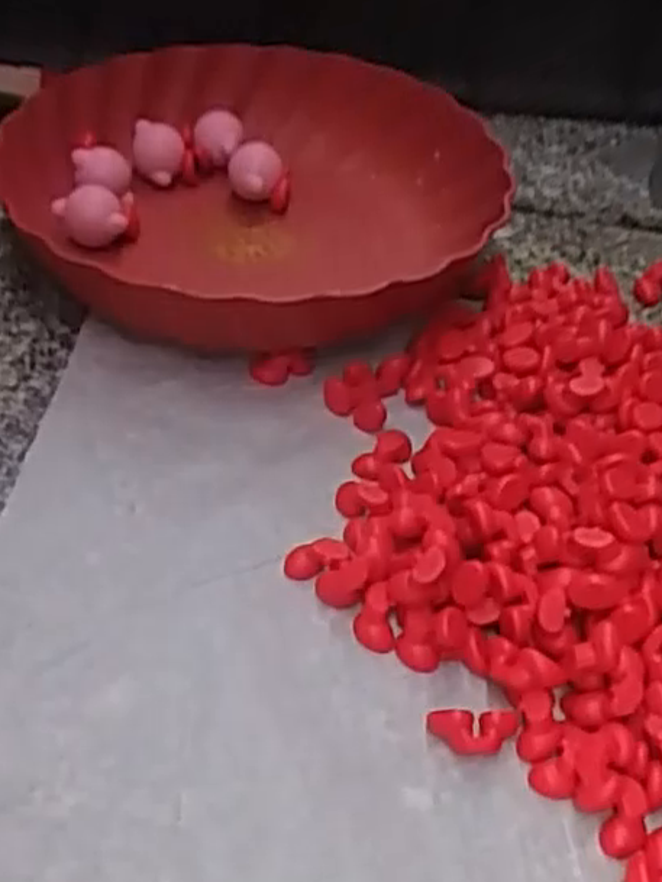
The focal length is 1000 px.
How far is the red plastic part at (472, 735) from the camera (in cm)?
34.9
